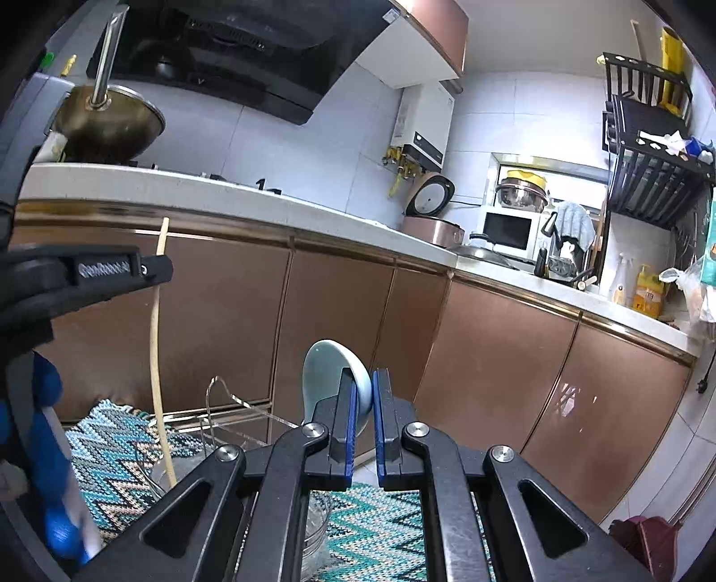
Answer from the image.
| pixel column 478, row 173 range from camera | 1.351 m |
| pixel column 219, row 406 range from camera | 0.428 m |
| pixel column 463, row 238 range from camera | 1.379 m |
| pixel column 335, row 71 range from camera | 0.705 m |
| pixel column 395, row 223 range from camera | 1.457 m |
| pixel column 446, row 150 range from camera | 1.449 m |
